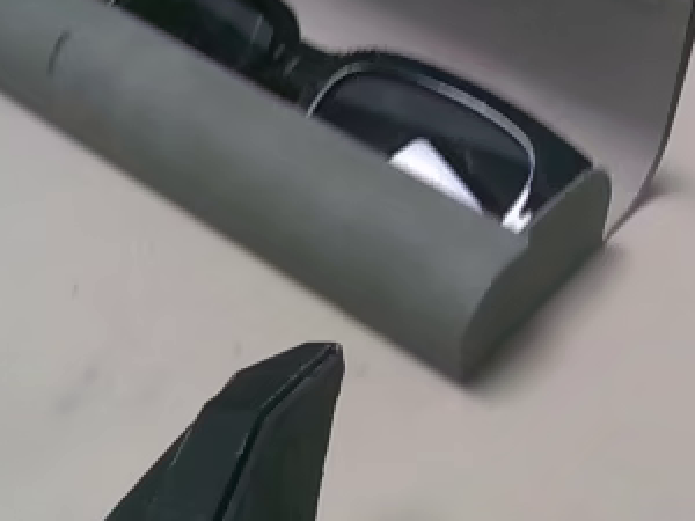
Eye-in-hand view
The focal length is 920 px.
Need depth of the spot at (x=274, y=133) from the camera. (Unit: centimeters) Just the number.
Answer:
19.7
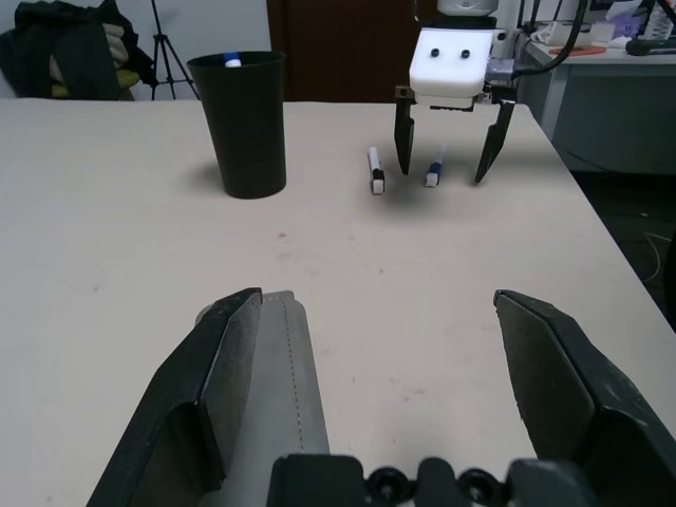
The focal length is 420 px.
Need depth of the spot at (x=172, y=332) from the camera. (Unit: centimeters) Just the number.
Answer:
24.2
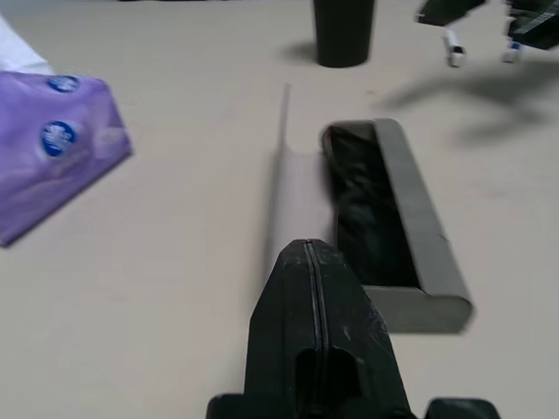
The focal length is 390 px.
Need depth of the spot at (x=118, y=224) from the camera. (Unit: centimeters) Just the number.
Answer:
24.2
